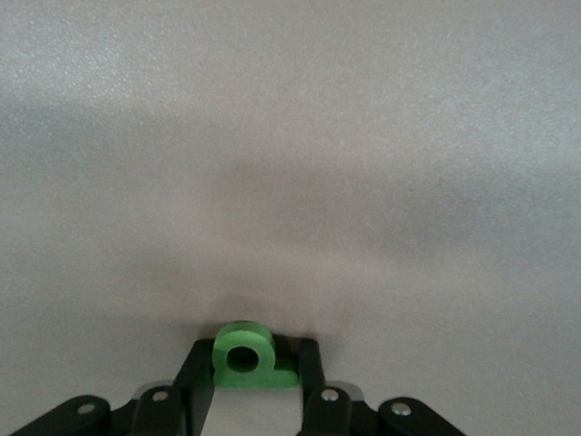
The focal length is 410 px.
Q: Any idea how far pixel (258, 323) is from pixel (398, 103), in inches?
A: I get 3.7 inches.
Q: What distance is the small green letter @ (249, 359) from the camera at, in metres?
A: The small green letter @ (249, 359) sits about 0.152 metres away.
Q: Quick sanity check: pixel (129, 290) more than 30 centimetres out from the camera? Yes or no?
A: no
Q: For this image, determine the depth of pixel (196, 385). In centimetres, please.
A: About 12.8 centimetres from the camera.
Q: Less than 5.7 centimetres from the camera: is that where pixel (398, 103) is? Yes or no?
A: no
